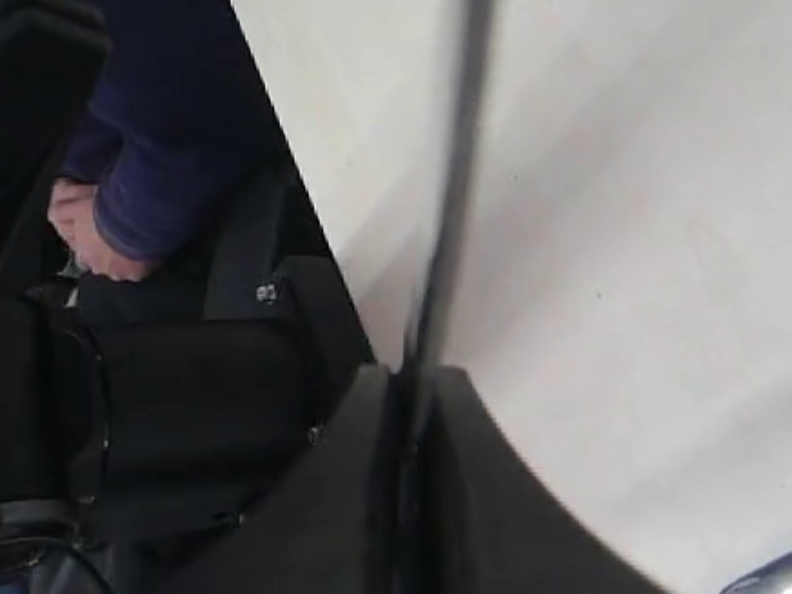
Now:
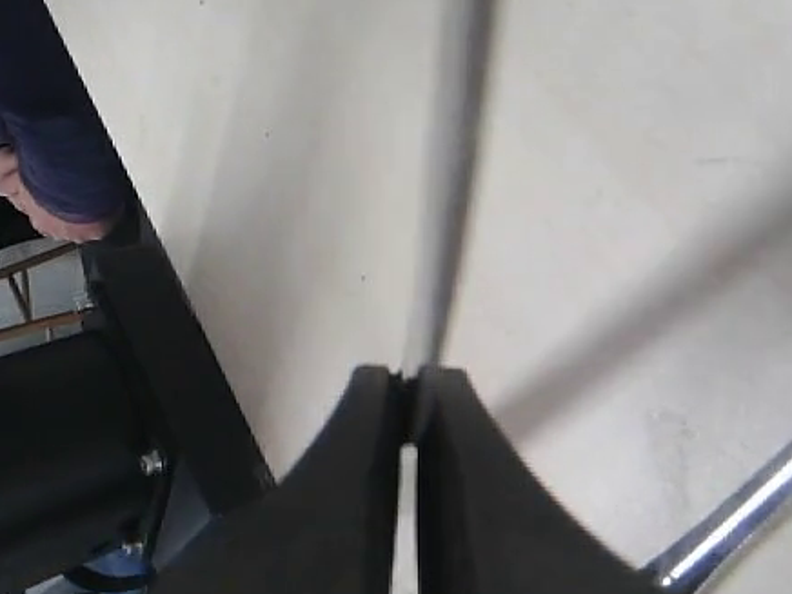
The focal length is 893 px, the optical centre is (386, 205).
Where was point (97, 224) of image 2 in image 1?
[141, 263]
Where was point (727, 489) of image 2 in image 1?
out of view
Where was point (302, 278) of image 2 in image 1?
[520, 296]
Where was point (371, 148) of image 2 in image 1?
[640, 194]
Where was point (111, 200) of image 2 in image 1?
[178, 244]
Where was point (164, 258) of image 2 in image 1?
[339, 276]
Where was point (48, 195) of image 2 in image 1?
[122, 225]
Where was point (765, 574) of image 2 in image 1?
out of view
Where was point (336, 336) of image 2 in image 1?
[550, 345]
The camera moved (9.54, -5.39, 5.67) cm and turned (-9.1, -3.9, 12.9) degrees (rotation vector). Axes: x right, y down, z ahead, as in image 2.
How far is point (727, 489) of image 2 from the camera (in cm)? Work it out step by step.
Same point in image 1: out of view, so can't triangulate
Estimated depth ≈ 14.4 cm
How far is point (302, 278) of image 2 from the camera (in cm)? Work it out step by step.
Same point in image 1: (520, 296)
Lens distortion: small
Without the rotation = (520, 296) rotated by (9.1, 3.9, -12.9) degrees = (584, 116)
Shift in x = 584 − 302 = 282 px
Pixels from centre = 584 − 386 = 198 px
Depth = (focal length × move right − pixels from centre × move ahead) ÷ shift = (893 × 9.54 − 198 × 5.67) ÷ 282 = (8519.22 − 1122.66) ÷ 282 = 7396.56 ÷ 282 = 26.2 cm
